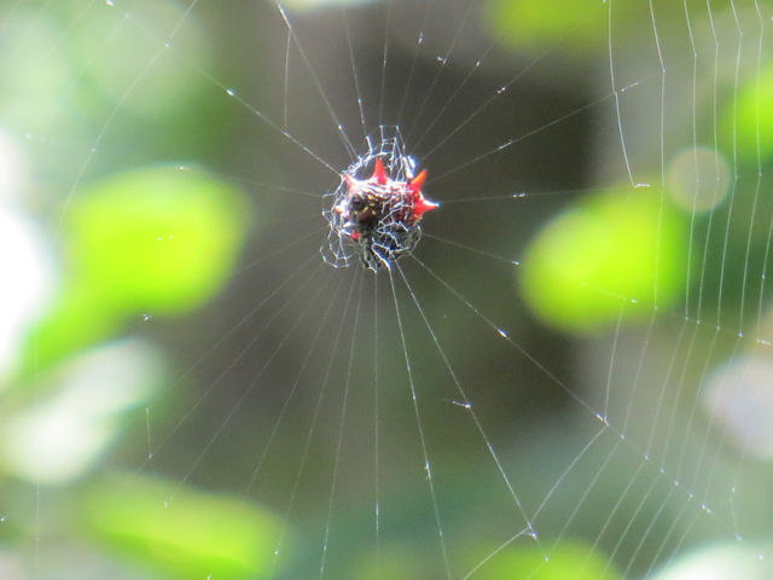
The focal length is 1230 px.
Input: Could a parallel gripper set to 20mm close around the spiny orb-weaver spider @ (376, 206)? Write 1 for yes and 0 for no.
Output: 1
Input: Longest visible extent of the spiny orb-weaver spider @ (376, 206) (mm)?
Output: ~14mm.
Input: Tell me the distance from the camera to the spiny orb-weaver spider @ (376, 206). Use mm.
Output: ~117mm.
